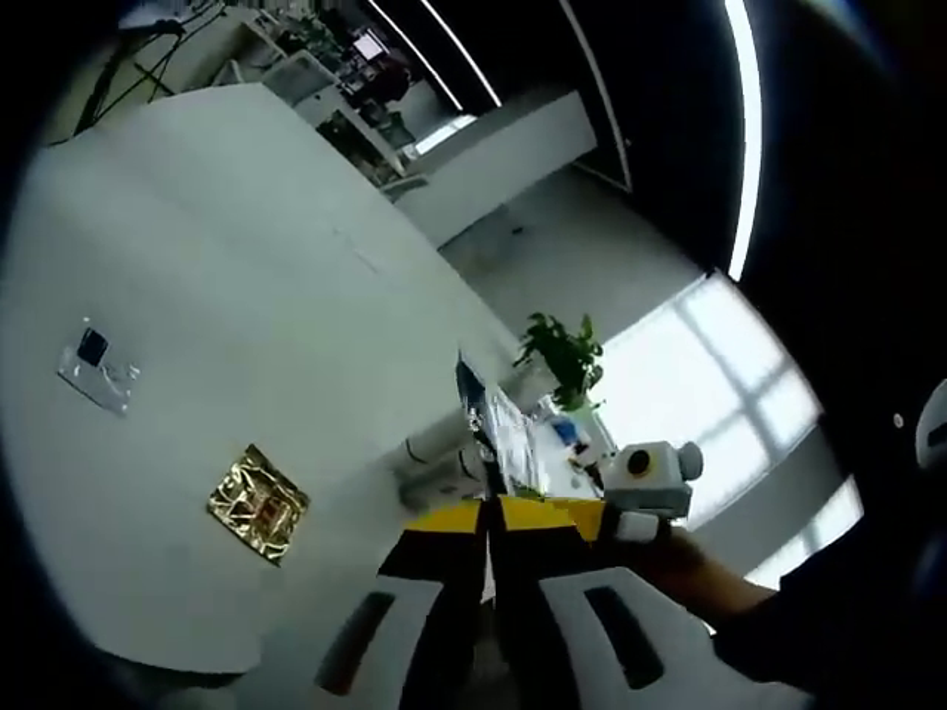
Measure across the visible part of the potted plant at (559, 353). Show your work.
True size ≈ 32.4 cm
Opposite edges: (558, 405), (560, 322)
Size in the image = √((560 - 558)² + (405 - 322)²) = 83 px
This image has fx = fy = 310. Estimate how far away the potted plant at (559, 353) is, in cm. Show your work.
Depth = focal length × true size / size in the image = 310 × 32.4 / 83 = 121.0 cm
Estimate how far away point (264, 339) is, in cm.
24.3
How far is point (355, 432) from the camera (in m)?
0.293
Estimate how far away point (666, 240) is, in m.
2.694
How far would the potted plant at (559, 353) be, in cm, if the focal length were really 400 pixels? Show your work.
Depth = focal length × true size / size in the image = 400 × 32.4 / 83 = 156.1 cm
